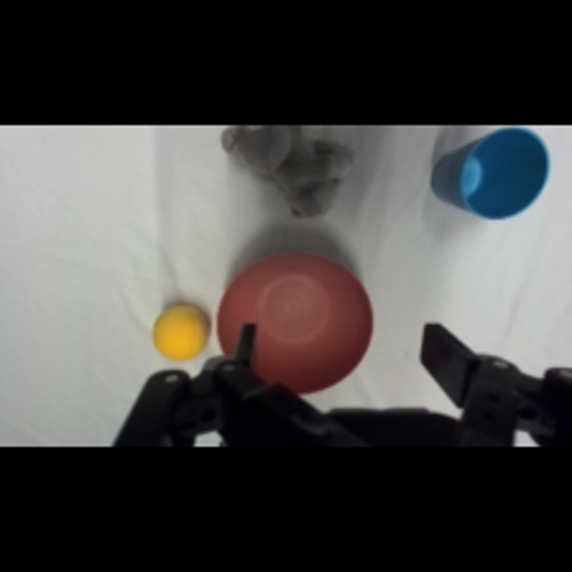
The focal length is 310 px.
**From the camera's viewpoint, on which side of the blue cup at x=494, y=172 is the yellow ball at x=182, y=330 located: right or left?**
left

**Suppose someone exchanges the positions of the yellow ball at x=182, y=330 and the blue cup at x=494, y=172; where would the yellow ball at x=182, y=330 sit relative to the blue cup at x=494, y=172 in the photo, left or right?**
right

